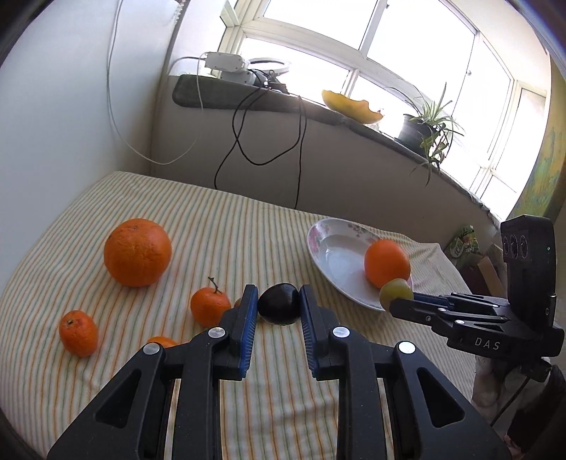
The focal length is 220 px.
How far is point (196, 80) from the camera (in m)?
0.386
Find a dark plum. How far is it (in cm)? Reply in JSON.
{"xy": [278, 303], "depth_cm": 11.1}
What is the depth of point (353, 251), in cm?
33.2
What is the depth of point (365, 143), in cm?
50.4
